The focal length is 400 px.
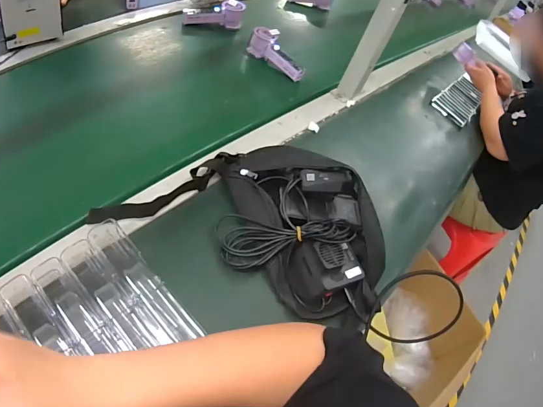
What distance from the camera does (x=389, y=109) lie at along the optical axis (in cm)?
91.5

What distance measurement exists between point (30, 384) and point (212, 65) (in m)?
0.767

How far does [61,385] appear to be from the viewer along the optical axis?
0.641 feet

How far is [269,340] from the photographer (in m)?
0.290

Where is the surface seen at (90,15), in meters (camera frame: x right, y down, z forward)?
(-0.407, -0.455, 0.790)

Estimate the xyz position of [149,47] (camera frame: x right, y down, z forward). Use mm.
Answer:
(-252, -342, 784)

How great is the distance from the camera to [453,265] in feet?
4.378

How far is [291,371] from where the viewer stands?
11.14 inches

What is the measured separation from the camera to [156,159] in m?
0.594

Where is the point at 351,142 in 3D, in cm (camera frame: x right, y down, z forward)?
(15.7, -11.8, 75.8)

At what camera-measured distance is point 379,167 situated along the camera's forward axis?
74.1cm

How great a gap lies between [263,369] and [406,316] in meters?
1.093

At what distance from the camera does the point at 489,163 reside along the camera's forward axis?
3.378ft

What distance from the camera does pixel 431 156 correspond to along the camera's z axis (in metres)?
0.838
